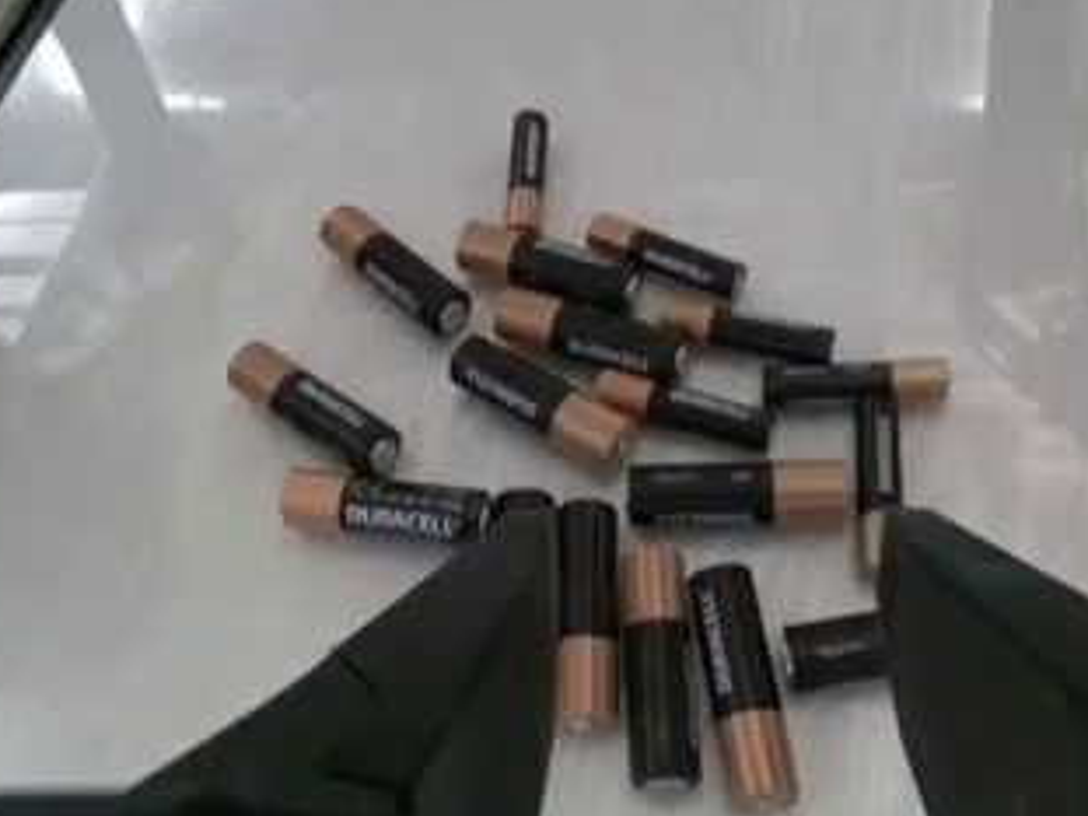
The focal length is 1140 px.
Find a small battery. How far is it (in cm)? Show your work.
Position in the image: (683, 264)
Endpoints: (588, 227), (742, 285)
Apparent size = √((742 - 588)² + (285 - 227)²) = 165 px
Physical size ≈ 4.4 cm
Depth = focal length × physical size / apparent size = 1140 × 4.4 / 165 = 30.4 cm
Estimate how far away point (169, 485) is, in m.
0.280
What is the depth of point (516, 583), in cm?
8.8
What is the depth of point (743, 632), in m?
0.229
